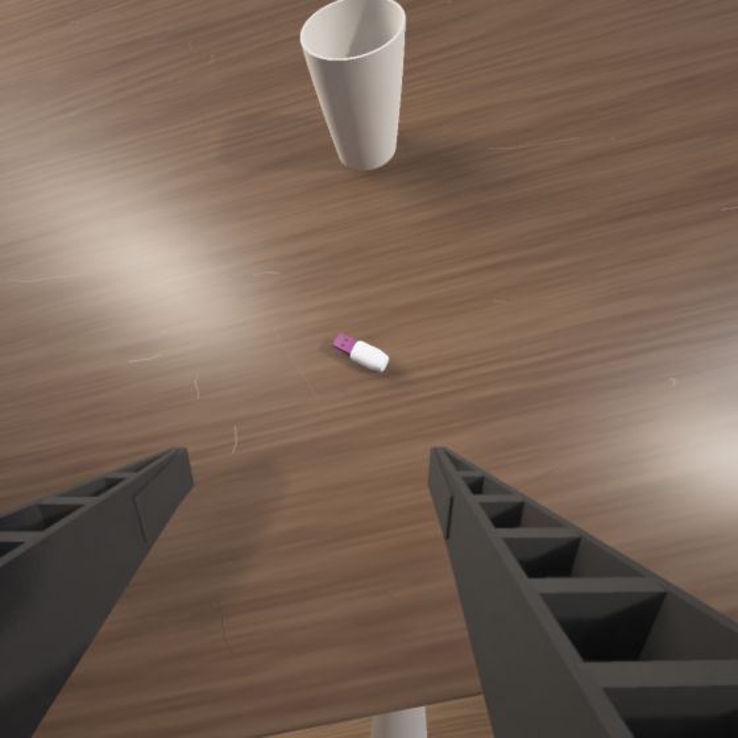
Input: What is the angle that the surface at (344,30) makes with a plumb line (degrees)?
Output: 5
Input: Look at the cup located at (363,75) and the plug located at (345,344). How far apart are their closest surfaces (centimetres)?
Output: 13
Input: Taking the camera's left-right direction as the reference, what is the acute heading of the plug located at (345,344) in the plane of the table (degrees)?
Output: 29
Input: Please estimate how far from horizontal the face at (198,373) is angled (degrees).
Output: 0
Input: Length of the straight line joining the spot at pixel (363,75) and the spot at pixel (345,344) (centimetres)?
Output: 14
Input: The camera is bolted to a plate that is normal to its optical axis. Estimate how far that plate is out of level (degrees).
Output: 20
